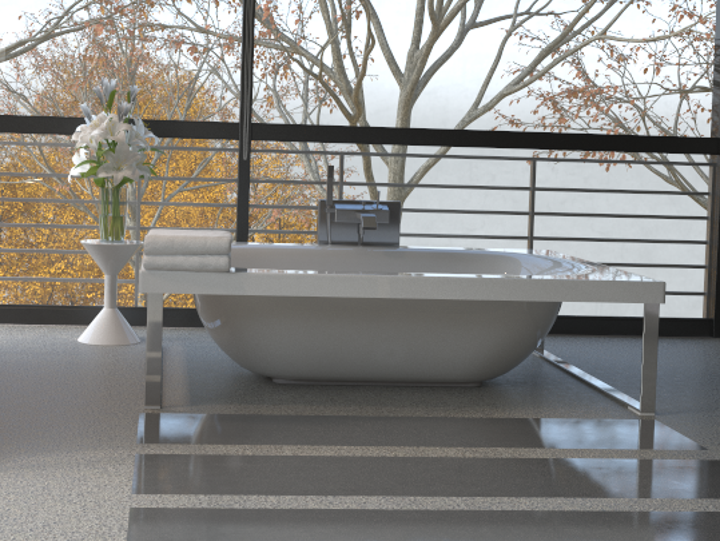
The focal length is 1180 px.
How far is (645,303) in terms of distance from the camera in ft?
14.9

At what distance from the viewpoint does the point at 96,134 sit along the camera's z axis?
17.8 ft

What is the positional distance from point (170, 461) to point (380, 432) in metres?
0.82

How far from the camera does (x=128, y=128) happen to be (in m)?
5.43

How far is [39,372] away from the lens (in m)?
4.85

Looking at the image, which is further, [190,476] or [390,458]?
[390,458]

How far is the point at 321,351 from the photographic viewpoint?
4682 millimetres

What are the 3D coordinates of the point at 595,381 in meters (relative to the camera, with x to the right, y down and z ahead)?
(0.98, 0.46, 5.12)

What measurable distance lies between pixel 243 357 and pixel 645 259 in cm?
436

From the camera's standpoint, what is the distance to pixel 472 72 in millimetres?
8003

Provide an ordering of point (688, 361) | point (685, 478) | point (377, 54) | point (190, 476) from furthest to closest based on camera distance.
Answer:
point (377, 54) → point (688, 361) → point (685, 478) → point (190, 476)

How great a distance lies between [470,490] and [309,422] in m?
0.88

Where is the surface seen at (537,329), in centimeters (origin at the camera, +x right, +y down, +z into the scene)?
(70, 23, 483)

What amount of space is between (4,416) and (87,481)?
33.6 inches

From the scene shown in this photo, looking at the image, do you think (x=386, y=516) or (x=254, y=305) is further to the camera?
(x=254, y=305)

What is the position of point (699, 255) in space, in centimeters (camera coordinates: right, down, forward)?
(236, -11, 855)

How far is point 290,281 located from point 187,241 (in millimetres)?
403

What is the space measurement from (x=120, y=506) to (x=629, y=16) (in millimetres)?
6291

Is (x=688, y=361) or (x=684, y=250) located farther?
(x=684, y=250)

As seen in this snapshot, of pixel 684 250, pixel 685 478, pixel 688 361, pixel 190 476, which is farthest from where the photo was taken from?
pixel 684 250

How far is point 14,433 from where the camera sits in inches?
151

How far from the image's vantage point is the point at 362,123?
1912cm

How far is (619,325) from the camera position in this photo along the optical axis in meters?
6.56
